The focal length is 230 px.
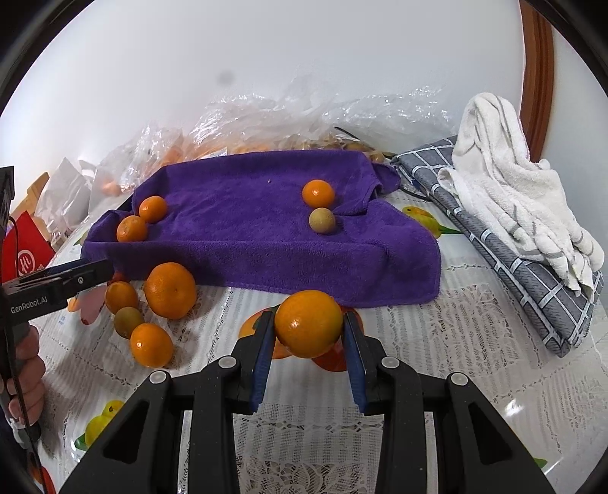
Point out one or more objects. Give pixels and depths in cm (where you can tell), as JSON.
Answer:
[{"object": "white towel", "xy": [513, 182]}, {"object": "grey checked cloth", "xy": [497, 246], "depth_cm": 16.2}, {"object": "purple towel", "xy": [247, 236]}]

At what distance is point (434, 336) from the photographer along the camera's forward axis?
13.8 centimetres

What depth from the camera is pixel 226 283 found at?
179mm

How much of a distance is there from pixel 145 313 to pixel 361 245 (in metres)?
0.183

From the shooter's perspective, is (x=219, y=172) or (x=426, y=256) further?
(x=219, y=172)

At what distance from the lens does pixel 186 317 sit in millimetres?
160

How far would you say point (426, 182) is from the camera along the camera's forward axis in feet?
0.791

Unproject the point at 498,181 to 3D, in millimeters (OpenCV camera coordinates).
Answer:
(200, -81, 177)

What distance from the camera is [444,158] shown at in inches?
10.59

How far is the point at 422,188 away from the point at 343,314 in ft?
0.764

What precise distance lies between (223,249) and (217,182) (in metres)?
0.201

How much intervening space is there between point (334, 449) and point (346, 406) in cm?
2.7

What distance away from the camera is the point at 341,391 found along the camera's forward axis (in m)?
0.119

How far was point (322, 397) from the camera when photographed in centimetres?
11.8

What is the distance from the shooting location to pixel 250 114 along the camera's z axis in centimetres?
33.0

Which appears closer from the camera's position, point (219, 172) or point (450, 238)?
point (450, 238)

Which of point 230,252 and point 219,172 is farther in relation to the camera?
point 219,172

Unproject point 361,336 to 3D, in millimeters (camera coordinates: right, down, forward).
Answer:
(21, 32, 90)
